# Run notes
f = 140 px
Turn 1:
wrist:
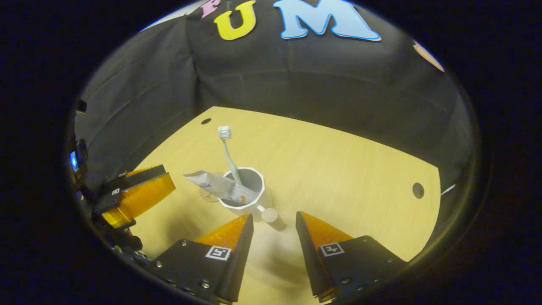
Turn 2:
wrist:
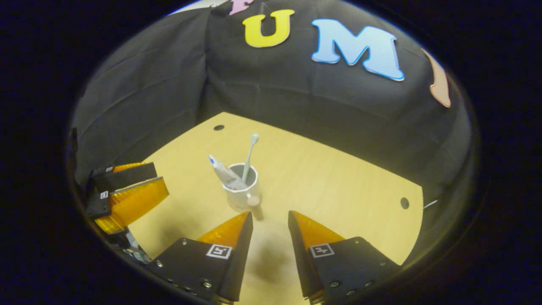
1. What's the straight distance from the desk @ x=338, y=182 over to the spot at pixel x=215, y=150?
My estimate is 428 millimetres.
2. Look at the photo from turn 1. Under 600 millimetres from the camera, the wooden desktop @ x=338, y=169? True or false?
True.
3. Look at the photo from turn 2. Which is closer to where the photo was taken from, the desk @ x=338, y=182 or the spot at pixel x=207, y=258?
It's the spot at pixel x=207, y=258.
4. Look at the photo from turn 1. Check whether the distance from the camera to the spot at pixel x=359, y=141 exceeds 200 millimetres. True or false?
True.
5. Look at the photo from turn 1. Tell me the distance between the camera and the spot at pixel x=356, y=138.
342 millimetres, roughly.
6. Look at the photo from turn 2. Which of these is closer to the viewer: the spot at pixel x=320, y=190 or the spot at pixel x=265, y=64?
That would be the spot at pixel x=320, y=190.
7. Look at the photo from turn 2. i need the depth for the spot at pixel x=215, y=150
That's 474 millimetres.
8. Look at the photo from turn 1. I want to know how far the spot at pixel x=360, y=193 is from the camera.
Approximately 229 millimetres.
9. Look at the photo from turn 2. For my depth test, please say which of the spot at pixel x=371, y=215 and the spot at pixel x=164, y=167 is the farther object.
The spot at pixel x=164, y=167 is further away.
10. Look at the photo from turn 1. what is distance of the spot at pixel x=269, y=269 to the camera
166 millimetres.
